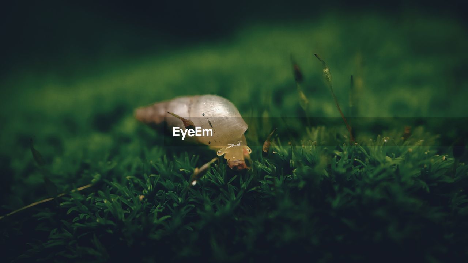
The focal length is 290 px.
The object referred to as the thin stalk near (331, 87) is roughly 1.5 cm long.
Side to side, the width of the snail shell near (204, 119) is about 0.8 cm.
